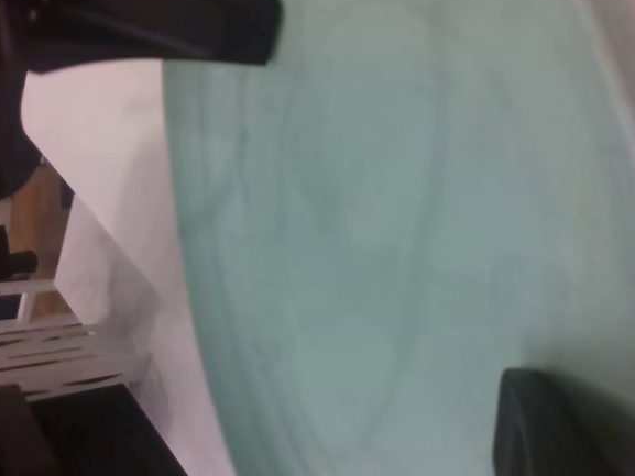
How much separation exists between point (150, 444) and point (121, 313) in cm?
25.1

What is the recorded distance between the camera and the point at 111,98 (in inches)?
21.94

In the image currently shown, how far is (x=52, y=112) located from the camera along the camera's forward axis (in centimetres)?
63.5

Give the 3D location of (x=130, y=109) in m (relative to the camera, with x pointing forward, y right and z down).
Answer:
(0.536, -0.149, -0.103)

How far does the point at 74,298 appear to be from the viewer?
1.398 metres

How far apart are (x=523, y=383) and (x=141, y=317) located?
116.5cm

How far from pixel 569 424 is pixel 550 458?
0.036 feet

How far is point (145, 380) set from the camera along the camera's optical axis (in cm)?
121.7

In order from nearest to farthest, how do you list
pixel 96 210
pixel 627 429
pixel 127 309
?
pixel 627 429 < pixel 96 210 < pixel 127 309

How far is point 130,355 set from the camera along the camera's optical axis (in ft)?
4.138

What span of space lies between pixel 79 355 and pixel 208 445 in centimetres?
38.2

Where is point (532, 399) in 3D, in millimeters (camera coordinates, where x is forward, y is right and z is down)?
(111, 35, 27)

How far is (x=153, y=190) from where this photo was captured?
0.517 metres

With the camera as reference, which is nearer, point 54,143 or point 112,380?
point 54,143

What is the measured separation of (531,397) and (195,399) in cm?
104.2

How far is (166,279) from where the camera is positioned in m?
0.506

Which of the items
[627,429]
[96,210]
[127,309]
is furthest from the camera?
[127,309]

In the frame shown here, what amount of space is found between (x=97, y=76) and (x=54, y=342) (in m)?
0.881

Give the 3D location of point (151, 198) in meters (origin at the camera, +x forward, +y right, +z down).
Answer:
(0.518, -0.129, -0.031)

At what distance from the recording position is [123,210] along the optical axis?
1.801 ft

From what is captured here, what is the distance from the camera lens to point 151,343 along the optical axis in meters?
1.199

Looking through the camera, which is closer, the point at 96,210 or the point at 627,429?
the point at 627,429
